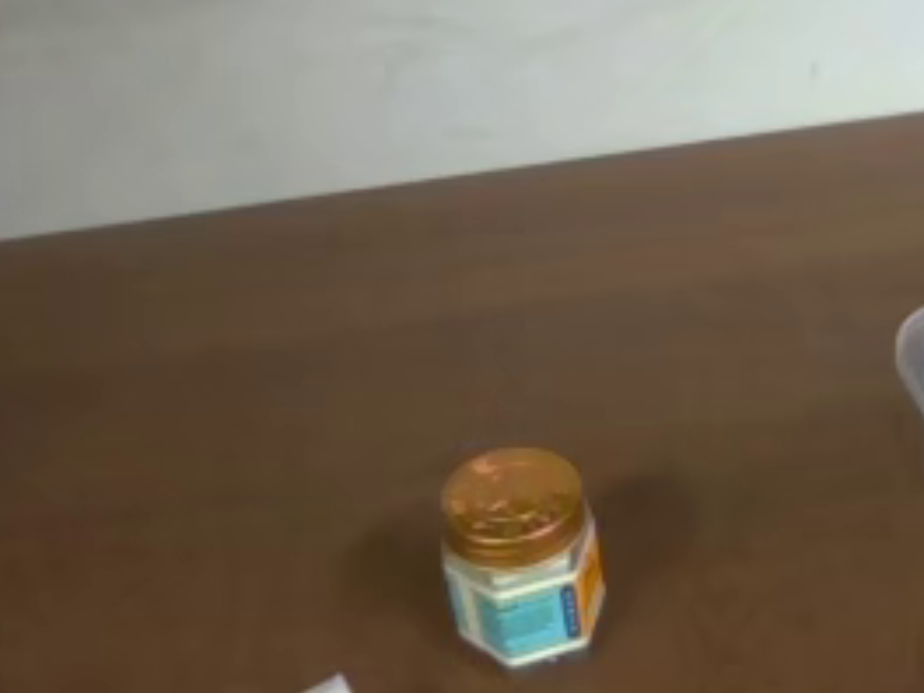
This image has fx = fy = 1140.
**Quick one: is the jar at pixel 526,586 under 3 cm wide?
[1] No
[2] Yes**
1

